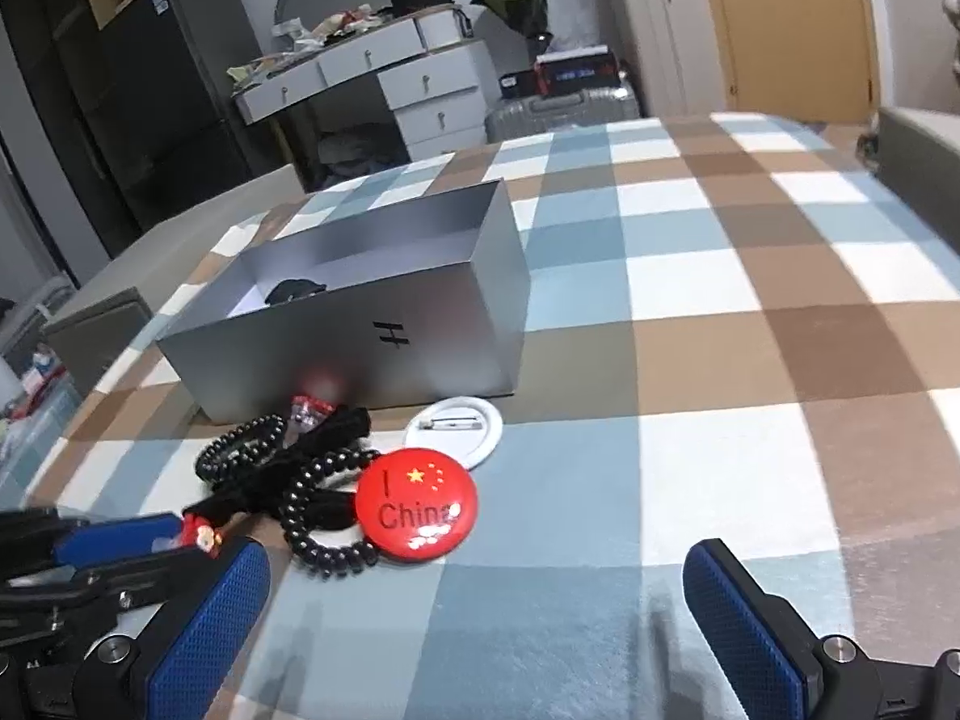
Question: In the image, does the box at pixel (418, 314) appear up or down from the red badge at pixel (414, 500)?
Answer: up

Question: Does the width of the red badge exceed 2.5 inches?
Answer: no

